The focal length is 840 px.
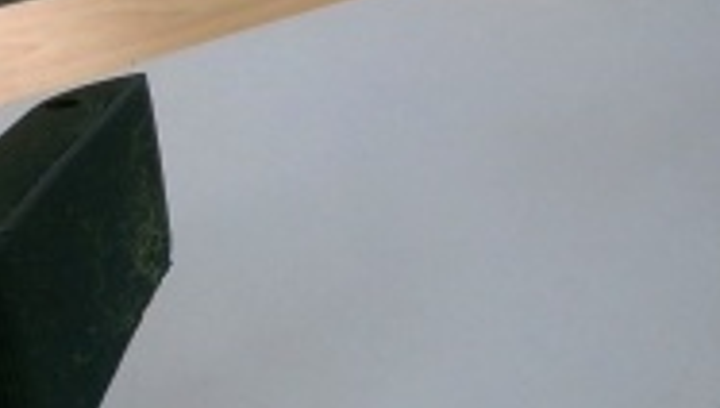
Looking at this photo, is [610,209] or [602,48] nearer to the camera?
[610,209]

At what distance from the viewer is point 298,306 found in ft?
1.113

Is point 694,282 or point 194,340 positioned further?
point 694,282

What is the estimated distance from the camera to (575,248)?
37.9 cm

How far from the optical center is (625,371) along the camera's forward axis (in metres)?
0.336

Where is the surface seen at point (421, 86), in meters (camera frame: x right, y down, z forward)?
(0.034, -0.063, 0.444)

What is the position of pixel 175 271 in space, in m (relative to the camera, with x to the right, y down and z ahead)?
(-0.073, 0.027, 0.343)

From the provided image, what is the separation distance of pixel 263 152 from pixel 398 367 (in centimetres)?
12.8

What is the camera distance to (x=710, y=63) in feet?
1.641

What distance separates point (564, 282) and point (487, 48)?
16.9cm

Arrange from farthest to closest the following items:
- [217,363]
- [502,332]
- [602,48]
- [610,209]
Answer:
[602,48] > [610,209] > [502,332] > [217,363]

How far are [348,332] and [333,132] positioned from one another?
0.117 metres

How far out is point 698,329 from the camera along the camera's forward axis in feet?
1.170

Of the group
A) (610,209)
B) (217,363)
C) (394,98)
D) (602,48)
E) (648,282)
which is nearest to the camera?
(217,363)

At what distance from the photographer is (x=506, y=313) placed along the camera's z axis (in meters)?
0.349

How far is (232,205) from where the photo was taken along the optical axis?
372 millimetres

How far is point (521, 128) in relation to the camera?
1.420 ft

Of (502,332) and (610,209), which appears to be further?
(610,209)

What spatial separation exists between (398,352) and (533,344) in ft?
0.188

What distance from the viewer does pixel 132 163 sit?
9.5 centimetres

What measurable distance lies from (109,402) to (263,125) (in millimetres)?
157

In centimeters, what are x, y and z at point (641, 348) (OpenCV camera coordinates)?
(12.0, 6.1, 34.5)
